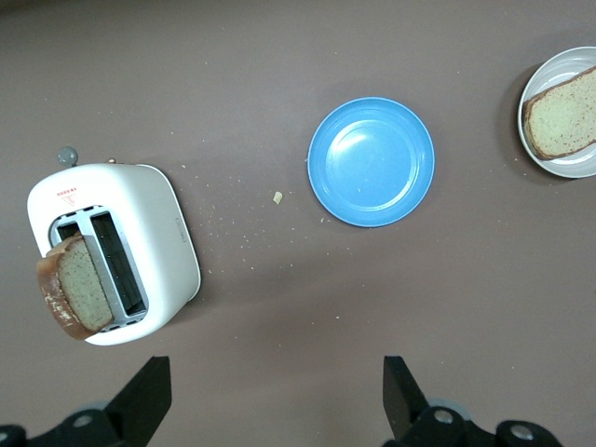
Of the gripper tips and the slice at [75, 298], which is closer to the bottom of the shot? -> the gripper tips
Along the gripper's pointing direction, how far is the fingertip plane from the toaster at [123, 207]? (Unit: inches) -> 10.4 inches
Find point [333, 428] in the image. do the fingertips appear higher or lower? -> higher
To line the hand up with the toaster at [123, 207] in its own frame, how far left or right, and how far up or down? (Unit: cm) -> left: 19.9 centimetres; up: 6.3 centimetres
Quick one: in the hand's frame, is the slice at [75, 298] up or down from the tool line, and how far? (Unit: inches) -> down: 1.2 inches
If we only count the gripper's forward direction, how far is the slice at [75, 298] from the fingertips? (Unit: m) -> 0.211 metres
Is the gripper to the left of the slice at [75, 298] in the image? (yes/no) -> no
